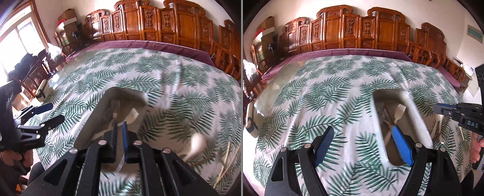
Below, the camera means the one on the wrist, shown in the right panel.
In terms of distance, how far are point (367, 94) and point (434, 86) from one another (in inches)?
15.89

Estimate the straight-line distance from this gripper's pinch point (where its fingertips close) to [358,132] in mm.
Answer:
112

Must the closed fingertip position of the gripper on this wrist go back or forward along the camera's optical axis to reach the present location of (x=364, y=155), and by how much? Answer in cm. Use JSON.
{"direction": "forward", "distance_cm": 6.2}

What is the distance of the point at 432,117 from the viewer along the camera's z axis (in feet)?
0.894

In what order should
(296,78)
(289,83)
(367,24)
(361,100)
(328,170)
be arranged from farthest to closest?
1. (367,24)
2. (296,78)
3. (289,83)
4. (361,100)
5. (328,170)

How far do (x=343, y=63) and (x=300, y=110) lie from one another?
1.118 feet

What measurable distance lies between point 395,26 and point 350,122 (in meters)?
1.308

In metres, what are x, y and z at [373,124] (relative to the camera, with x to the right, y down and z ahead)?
(0.029, 0.059, 0.249)

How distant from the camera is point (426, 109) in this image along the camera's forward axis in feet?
0.972

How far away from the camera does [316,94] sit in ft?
1.036

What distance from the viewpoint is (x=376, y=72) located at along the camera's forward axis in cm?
43.2

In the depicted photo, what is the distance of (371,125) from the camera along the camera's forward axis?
249 millimetres

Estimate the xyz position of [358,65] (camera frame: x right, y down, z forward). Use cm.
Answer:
(-2.5, -19.5, 46.8)

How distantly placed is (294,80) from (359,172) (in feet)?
1.630

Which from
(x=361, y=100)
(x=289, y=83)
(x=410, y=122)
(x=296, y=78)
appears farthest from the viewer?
(x=296, y=78)

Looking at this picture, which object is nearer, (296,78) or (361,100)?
(361,100)

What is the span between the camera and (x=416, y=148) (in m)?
0.069

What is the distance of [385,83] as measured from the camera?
14.86 inches

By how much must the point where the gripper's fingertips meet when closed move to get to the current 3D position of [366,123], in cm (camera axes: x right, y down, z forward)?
(1.0, 2.3, 12.1)

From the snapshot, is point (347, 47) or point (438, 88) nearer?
point (438, 88)

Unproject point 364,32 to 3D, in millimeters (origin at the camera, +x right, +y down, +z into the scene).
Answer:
(18, -904, 940)

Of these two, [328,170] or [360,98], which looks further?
[360,98]

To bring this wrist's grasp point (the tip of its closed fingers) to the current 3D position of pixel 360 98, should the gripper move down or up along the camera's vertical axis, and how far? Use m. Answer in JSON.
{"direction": "up", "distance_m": 0.048}

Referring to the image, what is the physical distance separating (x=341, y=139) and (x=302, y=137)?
0.116 m

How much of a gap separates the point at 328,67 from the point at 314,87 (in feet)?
0.596

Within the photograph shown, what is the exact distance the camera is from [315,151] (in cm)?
6.7

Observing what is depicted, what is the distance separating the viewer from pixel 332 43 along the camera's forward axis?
1012 mm
